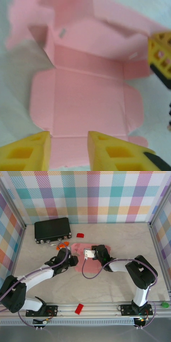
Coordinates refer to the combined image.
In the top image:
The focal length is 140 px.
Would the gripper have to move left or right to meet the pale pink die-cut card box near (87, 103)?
In this image, the pale pink die-cut card box near (87, 103) sits on the gripper's right.
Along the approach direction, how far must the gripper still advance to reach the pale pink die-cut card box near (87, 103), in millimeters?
The axial distance from the jaws to the pale pink die-cut card box near (87, 103) is 125 mm.
